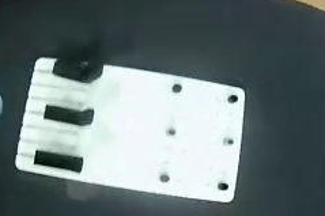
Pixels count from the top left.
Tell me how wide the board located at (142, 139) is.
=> 0.159 m.
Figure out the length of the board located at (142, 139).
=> 0.295 m.
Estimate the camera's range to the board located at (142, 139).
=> 0.371 m.
